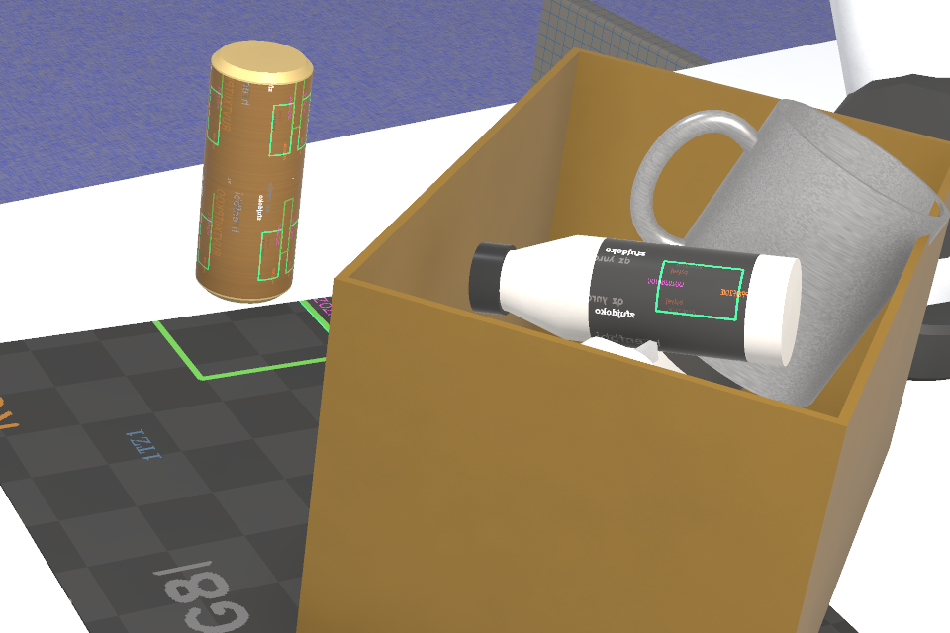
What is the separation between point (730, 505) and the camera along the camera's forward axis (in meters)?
0.775

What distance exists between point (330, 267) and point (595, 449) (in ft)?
1.380

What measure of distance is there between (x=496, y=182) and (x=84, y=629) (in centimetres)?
27.5

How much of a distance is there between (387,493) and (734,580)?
5.57 inches

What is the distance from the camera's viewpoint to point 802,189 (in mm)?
887

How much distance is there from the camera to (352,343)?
0.804 m

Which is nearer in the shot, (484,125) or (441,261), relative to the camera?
(441,261)

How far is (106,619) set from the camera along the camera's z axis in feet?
2.849

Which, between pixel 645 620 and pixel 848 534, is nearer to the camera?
pixel 645 620

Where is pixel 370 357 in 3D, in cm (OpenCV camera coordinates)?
(-4.0, 1.6, 80.4)

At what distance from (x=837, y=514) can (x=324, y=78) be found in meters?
2.486

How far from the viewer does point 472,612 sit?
32.94 inches

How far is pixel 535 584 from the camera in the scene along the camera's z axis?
0.820 meters

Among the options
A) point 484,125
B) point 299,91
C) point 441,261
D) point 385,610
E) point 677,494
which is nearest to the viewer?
point 677,494

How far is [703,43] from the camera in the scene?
3610mm

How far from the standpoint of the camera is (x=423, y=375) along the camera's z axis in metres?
0.799

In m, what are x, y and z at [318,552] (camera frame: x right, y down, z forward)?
(-0.064, 0.096, 0.852)
